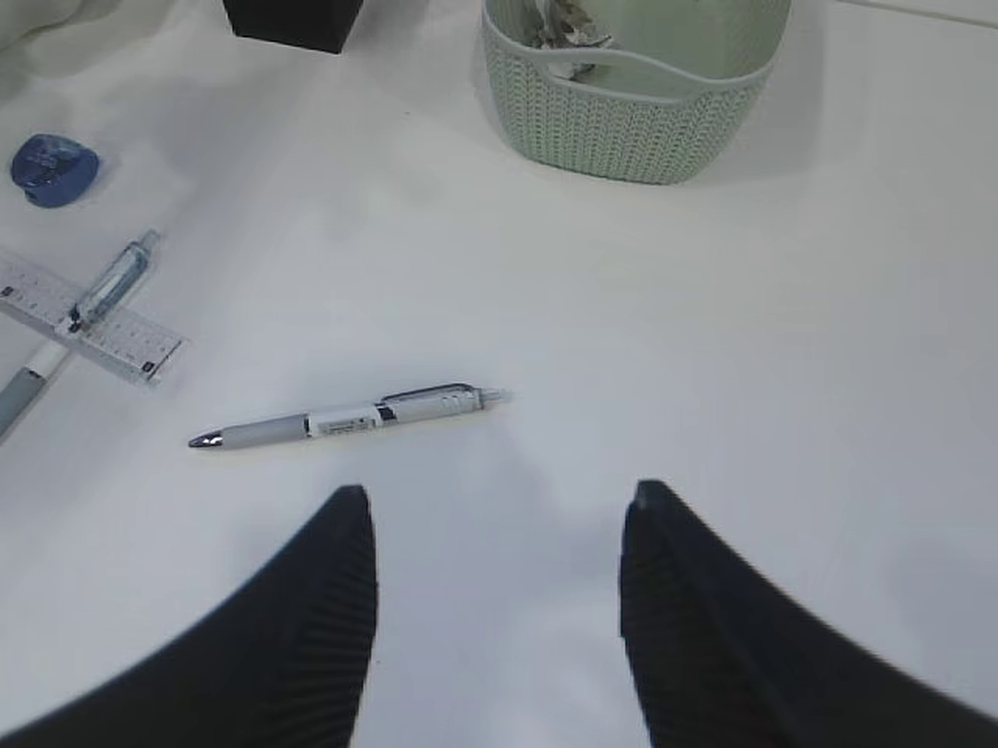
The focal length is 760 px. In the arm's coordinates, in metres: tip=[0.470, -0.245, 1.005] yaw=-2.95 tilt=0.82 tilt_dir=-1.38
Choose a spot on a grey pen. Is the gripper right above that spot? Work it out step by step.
Grey pen: pixel (414, 405)
Where the gripper would land: (486, 604)
Error right in the picture ≈ -0.034 m
Error up in the picture ≈ 0.090 m
Picture right, in the arm's axes = (cos(yaw), sin(yaw)) = (cos(-2.95), sin(-2.95)) = (-0.982, -0.190)
Picture up, in the arm's axes = (-sin(yaw), cos(yaw)) = (0.190, -0.982)
Move = error right × picture right + error up × picture up = -0.034 × (-0.982, -0.190) + 0.090 × (0.190, -0.982) = (0.050, -0.082) m
Target = tip + move = (0.470, -0.245) + (0.050, -0.082) = (0.520, -0.327) m
Length of the move = √(0.050² + (-0.082)²) = 0.096 m
Lined up (within 0.02 m)? 0.096 ≥ 0.02, so no
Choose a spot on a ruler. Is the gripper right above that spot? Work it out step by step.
Ruler: pixel (122, 343)
Where the gripper would land: (486, 604)
Error right in the picture ≈ -0.182 m
Error up in the picture ≈ 0.127 m
Picture right, in the arm's axes = (cos(yaw), sin(yaw)) = (cos(-2.95), sin(-2.95)) = (-0.982, -0.190)
Picture up, in the arm's axes = (-sin(yaw), cos(yaw)) = (0.190, -0.982)
Move = error right × picture right + error up × picture up = -0.182 × (-0.982, -0.190) + 0.127 × (0.190, -0.982) = (0.203, -0.090) m
Target = tip + move = (0.470, -0.245) + (0.203, -0.090) = (0.673, -0.335) m
Length of the move = √(0.203² + (-0.090)²) = 0.222 m
Lined up (within 0.02 m)? 0.222 ≥ 0.02, so no
